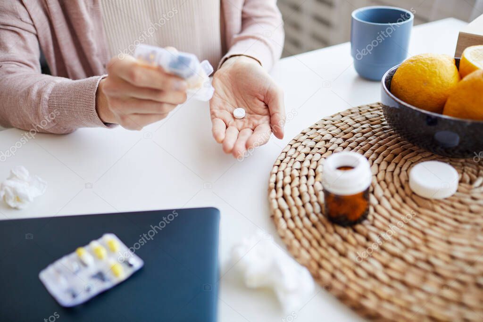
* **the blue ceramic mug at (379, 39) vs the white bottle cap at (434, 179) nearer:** The white bottle cap.
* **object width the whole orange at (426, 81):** 0.070 metres.
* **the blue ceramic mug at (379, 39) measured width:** 0.079 metres.
